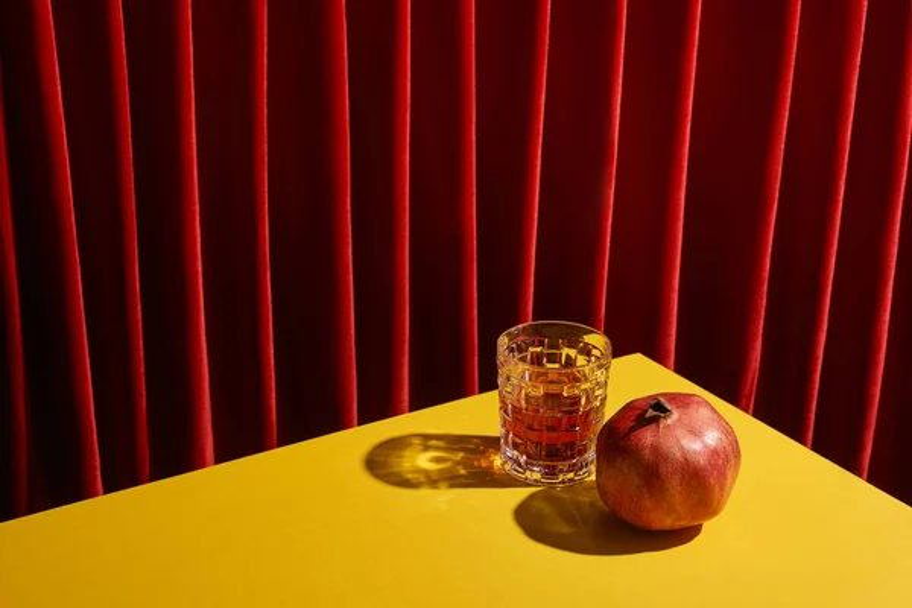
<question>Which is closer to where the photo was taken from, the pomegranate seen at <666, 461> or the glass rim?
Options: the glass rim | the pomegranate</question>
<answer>the pomegranate</answer>
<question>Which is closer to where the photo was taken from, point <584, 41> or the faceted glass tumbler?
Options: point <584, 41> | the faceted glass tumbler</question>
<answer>the faceted glass tumbler</answer>
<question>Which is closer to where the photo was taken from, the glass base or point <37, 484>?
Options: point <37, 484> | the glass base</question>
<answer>the glass base</answer>
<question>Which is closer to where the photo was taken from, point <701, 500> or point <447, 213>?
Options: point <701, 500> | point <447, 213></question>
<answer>point <701, 500></answer>
